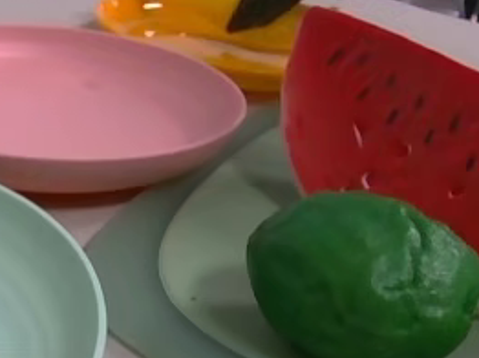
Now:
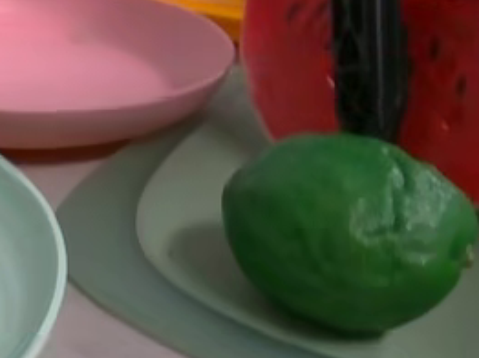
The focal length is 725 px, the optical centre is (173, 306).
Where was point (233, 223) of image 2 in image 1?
[258, 273]
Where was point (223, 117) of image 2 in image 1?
[241, 169]
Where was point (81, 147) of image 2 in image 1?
[101, 191]
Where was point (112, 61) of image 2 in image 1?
[126, 107]
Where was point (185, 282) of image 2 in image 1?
[209, 326]
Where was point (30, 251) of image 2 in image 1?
[65, 295]
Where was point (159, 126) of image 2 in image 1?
[176, 174]
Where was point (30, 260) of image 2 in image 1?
[65, 304]
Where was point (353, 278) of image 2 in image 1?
[373, 328]
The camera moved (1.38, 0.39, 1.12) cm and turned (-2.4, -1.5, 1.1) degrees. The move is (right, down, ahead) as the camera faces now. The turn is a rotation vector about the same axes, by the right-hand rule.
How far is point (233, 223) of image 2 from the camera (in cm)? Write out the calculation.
In image 1: (258, 273)
Lens distortion: small
With the camera's turn undone = (258, 273) rotated by (2.4, 1.5, -1.1) degrees = (277, 241)
Disparity in x = 277 - 233 = 44 px
Pixels from centre = 277 - 173 = 104 px
Depth = (focal length * move right - pixels from centre * move ahead) / disparity = (725 * 1.38 - 104 * 1.12) / 44 = (1000.5 - 116.48) / 44 = 884.02 / 44 = 20.1 cm
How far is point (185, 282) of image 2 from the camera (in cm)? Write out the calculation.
In image 1: (209, 326)
Lens distortion: small
With the camera's turn undone = (209, 326) rotated by (2.4, 1.5, -1.1) degrees = (228, 295)
Disparity in x = 228 - 185 = 43 px
Pixels from centre = 228 - 173 = 55 px
Depth = (focal length * move right - pixels from centre * move ahead) / disparity = (725 * 1.38 - 55 * 1.12) / 43 = (1000.5 - 61.6) / 43 = 938.9 / 43 = 21.8 cm
